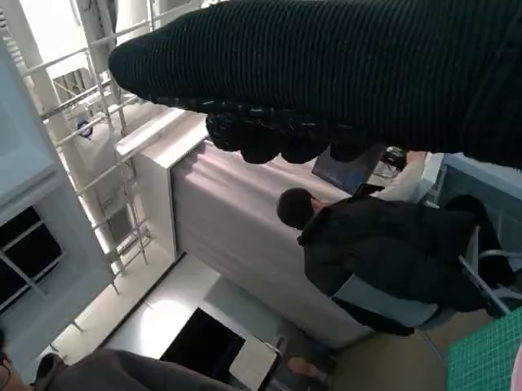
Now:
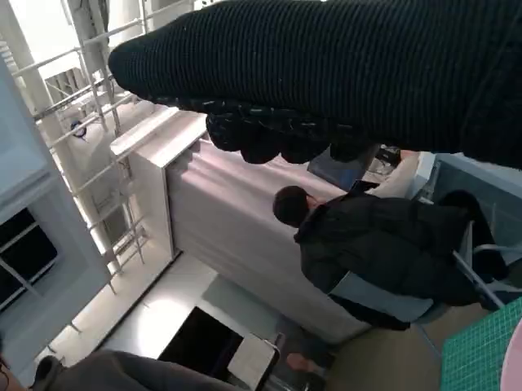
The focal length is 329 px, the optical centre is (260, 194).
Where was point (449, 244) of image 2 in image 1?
[455, 249]
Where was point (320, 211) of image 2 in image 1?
[325, 213]
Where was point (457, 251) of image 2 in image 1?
[463, 256]
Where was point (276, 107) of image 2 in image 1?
on the gripper
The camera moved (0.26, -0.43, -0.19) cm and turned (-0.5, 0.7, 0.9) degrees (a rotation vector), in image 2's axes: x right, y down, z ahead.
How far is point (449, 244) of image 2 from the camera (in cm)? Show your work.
In image 1: (455, 249)
Lens distortion: small
Corrected for the turn = (455, 249) rotated by (0.5, -0.7, -0.9) degrees = (450, 243)
Disparity in x = 450 - 449 = 1 px, too small to triangulate
Depth ≈ 103.0 cm
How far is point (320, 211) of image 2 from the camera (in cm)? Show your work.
In image 1: (325, 213)
Lens distortion: small
Corrected for the turn = (325, 213) rotated by (0.5, -0.7, -0.9) degrees = (321, 209)
Disparity in y = 209 - 211 = -2 px, too small to triangulate
Depth ≈ 128.0 cm
